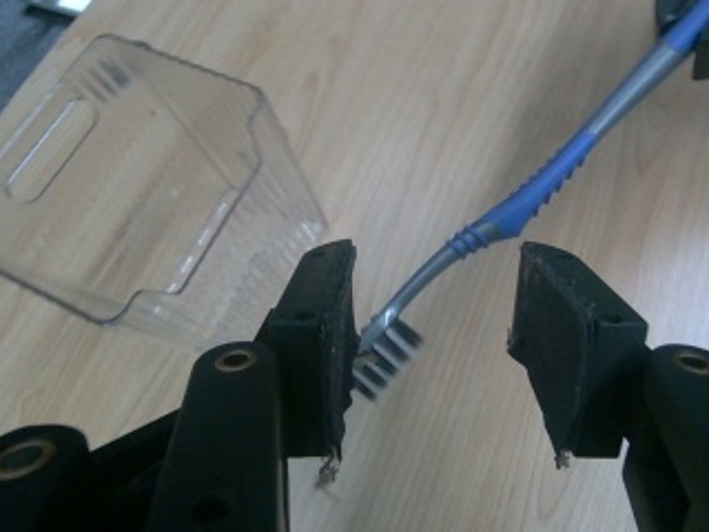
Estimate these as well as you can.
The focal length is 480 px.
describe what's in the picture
Two black gripper jaws are open over a light wood-grain surface, with a blue and grey toothbrush running diagonally between them and a clear plastic container on the left.
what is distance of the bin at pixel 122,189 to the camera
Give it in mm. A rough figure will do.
271 millimetres
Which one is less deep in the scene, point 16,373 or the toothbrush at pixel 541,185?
the toothbrush at pixel 541,185
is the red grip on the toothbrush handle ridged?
The grip is ridged, but it's blue, not red.
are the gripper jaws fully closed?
No, they're open.
